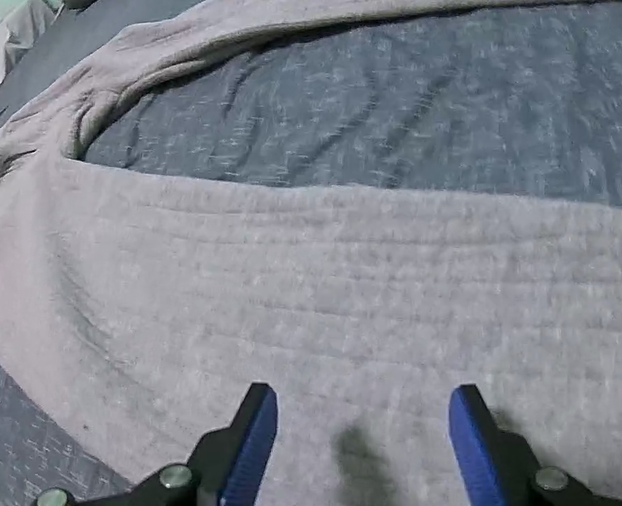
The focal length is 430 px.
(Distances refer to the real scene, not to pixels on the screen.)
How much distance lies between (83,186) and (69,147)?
10.4 cm

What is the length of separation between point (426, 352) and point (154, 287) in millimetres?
161

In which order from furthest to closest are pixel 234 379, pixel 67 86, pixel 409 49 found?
pixel 67 86, pixel 409 49, pixel 234 379

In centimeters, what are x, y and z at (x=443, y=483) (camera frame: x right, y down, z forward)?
(4.3, 7.6, 12.4)

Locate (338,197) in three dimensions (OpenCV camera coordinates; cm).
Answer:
(1.3, -2.8, 21.6)

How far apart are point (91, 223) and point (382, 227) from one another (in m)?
0.231

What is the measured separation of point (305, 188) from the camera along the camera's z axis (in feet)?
0.756

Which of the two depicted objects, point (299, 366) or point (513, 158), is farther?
point (513, 158)

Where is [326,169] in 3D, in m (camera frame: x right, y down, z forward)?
(0.009, -0.050, 0.256)

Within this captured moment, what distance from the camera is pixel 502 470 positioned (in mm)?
75

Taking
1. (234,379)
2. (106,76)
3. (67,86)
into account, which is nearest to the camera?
(234,379)

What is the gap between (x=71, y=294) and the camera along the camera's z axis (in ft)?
0.876

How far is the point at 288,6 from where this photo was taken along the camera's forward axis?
13.66 inches

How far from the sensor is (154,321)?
224mm

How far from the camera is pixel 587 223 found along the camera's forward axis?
0.151 metres

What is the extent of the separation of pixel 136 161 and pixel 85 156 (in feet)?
0.312

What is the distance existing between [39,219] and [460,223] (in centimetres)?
35.7

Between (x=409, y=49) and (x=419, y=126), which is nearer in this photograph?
(x=419, y=126)

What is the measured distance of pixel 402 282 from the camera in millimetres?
176

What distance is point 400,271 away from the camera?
179 millimetres

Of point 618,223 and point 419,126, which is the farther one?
point 419,126

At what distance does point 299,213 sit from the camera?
22.2 centimetres

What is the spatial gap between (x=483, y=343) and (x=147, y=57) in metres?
0.461
